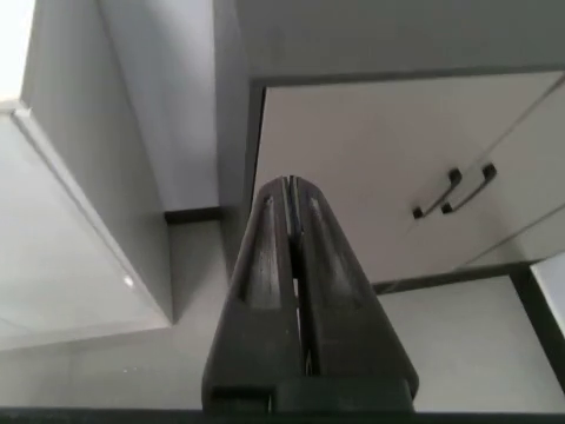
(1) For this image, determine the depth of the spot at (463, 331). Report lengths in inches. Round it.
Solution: 45 inches from the camera.
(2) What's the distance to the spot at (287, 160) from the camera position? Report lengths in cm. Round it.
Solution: I'd say 43 centimetres.
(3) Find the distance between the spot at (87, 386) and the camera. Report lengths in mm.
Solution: The camera is 936 millimetres from the spot at (87, 386).
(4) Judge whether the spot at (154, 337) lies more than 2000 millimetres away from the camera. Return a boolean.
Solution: False
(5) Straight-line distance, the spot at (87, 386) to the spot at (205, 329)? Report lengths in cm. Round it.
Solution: I get 32 centimetres.
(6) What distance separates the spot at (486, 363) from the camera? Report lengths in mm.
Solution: Somewhere near 1117 millimetres.
